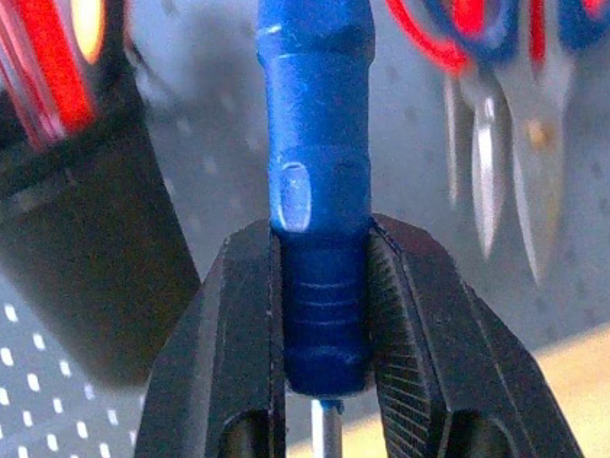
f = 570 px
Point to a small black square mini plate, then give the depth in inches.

I don't see a small black square mini plate.

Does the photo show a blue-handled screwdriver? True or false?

true

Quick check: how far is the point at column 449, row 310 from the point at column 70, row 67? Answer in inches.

around 6.3in

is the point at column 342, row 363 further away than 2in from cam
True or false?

true

